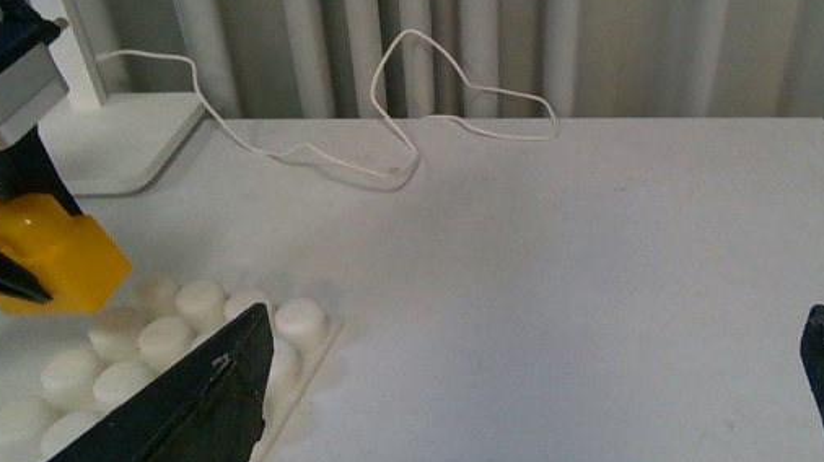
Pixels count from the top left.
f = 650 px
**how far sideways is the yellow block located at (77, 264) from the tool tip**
18 cm left

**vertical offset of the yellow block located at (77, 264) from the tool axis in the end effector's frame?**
11 cm down

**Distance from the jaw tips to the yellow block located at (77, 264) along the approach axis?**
15 cm

